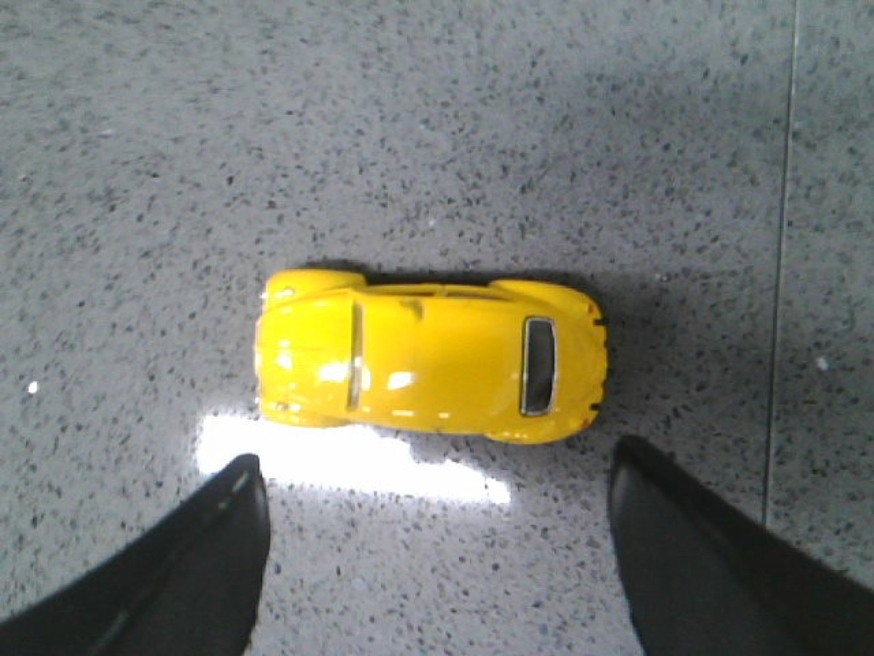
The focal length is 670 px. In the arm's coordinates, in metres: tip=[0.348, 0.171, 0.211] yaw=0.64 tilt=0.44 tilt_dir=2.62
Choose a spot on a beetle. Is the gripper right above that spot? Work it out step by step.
Beetle: pixel (430, 373)
Where the gripper would land: (495, 439)
Gap right in the picture ~ -0.016 m
Gap up in the picture ~ 0.018 m
Picture right, in the arm's axes = (cos(yaw), sin(yaw)) = (cos(0.64), sin(0.64)) = (0.802, 0.597)
Picture up, in the arm's axes = (-sin(yaw), cos(yaw)) = (-0.597, 0.802)
Move = gap right * picture right + gap up * picture up = -0.016 * (0.802, 0.597) + 0.018 * (-0.597, 0.802) = (-0.024, 0.005) m
New position = tip + move = (0.348, 0.171) + (-0.024, 0.005) = (0.324, 0.176) m
Length of the move = sqrt((-0.024)**2 + 0.005**2) = 0.025 m
Lined up (within 0.02 m)? 0.025 >= 0.02, so no
